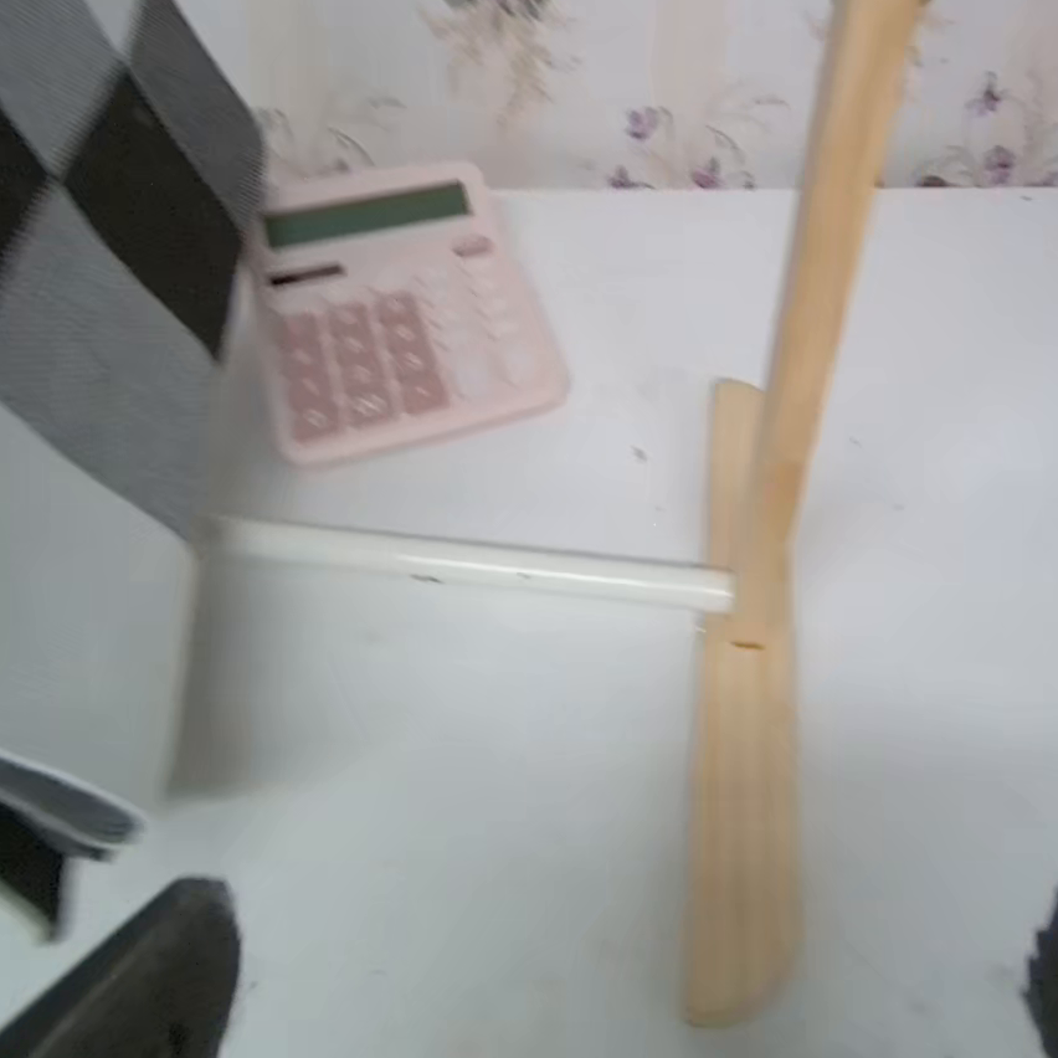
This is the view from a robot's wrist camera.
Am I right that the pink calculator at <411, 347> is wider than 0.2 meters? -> No
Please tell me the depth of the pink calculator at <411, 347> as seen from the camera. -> 0.364 meters
